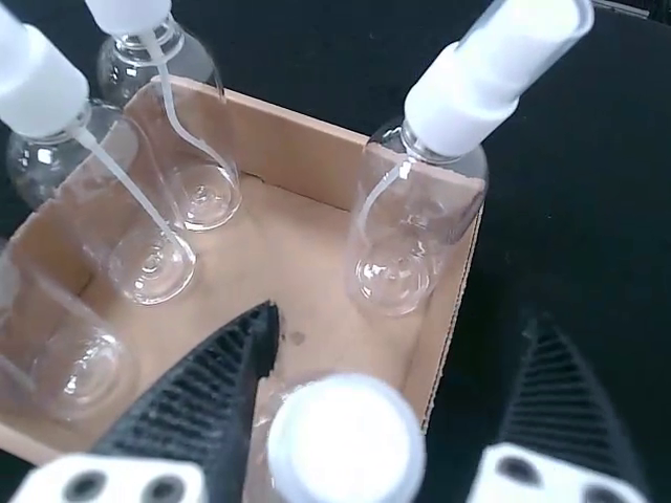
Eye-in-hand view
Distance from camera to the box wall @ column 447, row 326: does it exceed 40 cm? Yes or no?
No.
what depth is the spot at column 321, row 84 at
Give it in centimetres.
26.6 cm.
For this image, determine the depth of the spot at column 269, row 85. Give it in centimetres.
26.5 cm.
